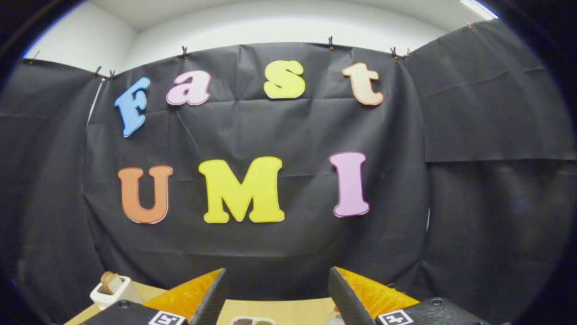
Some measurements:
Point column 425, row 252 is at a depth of 0.732 meters.
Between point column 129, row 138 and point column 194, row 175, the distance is 0.456 meters.
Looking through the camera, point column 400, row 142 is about 0.880 meters away.
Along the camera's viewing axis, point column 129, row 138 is 0.784 meters out.
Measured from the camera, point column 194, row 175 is 0.805 meters away.
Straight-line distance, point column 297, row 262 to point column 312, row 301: 0.211 meters.
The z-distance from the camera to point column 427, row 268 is 0.676 meters.
